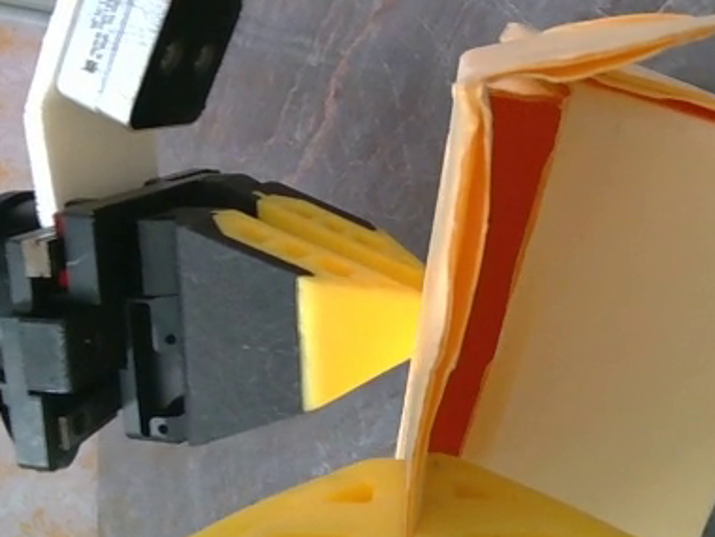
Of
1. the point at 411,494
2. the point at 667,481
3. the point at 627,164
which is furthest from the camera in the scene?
the point at 667,481

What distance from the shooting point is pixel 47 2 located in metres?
0.78

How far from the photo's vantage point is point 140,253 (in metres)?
0.20

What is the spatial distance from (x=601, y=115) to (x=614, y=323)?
0.04 m

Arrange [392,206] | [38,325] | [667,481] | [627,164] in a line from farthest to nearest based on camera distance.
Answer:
[392,206]
[38,325]
[667,481]
[627,164]

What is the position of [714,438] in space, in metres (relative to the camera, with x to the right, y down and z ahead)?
(0.067, 0.032, 0.135)

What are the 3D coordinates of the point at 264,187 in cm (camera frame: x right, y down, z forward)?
(-2.9, -2.6, 23.5)

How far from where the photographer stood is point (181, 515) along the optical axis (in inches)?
19.24

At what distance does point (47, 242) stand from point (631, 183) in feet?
0.46

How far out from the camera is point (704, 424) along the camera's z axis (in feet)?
0.44

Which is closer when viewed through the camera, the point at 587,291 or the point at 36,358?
the point at 587,291

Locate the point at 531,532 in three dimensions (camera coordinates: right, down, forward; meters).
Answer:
(0.017, 0.025, 0.072)

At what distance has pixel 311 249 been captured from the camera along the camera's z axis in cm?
19.6

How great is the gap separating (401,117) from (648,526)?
0.596 ft

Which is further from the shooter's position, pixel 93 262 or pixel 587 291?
pixel 93 262

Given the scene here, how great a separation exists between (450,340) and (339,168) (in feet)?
0.81

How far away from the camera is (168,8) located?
17.8 cm

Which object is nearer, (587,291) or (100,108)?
(587,291)

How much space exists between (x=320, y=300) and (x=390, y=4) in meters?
0.16

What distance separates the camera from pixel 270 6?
0.39 m

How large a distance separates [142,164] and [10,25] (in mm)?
656

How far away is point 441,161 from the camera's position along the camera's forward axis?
25.8cm

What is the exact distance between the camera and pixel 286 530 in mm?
74
